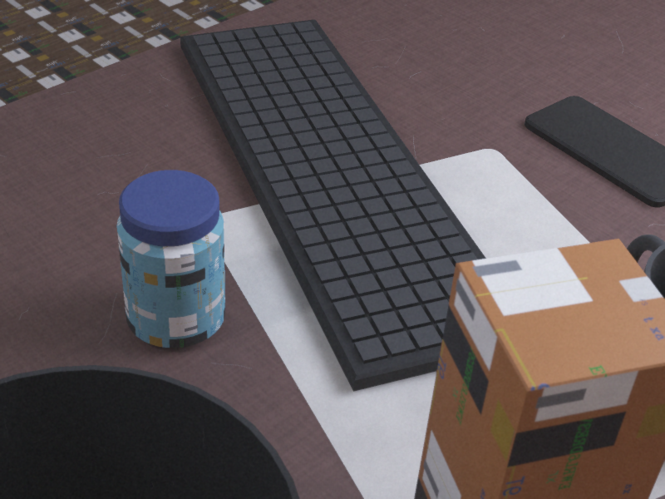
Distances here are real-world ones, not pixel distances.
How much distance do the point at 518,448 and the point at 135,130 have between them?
1.762ft

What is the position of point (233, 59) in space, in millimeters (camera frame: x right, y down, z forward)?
(-86, -165, 900)

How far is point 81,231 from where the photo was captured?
2.429ft

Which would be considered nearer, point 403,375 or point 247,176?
point 403,375

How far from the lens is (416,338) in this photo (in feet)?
2.14

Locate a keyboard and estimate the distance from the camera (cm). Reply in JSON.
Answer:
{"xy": [337, 195], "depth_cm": 76.1}

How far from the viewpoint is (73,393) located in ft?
1.63

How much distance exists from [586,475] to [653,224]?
414mm

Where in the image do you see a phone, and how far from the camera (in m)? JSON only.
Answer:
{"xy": [604, 146], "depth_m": 0.845}

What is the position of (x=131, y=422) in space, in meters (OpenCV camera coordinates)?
(-0.099, 0.085, 0.510)

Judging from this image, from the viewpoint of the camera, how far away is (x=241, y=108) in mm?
842

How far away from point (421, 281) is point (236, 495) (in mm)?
240

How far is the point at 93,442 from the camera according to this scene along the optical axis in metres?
0.52

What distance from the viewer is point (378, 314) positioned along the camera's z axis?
0.67m

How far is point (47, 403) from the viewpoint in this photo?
0.50 m

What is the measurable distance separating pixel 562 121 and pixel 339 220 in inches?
9.68

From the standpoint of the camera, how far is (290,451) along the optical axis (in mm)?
602

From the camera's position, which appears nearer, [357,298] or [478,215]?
[357,298]

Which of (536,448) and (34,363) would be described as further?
(34,363)
